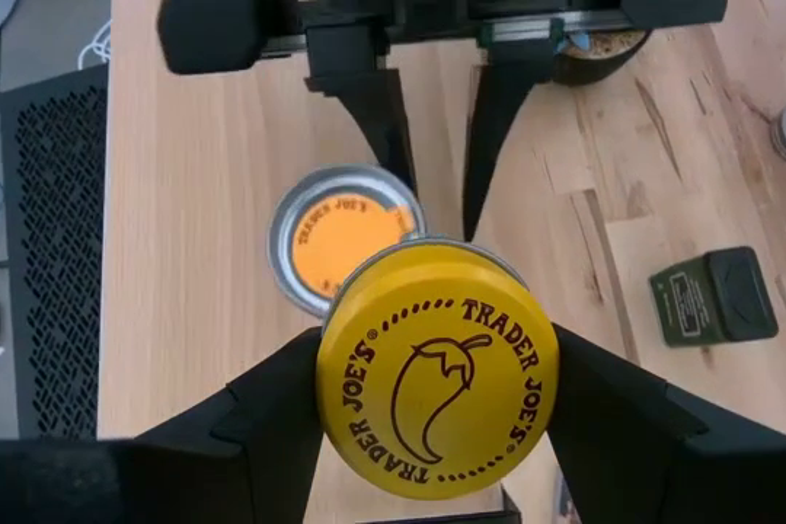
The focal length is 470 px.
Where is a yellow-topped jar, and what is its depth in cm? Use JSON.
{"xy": [437, 386], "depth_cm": 8.7}
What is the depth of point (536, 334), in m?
0.087
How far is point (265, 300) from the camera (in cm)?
24.2
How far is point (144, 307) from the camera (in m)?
0.247
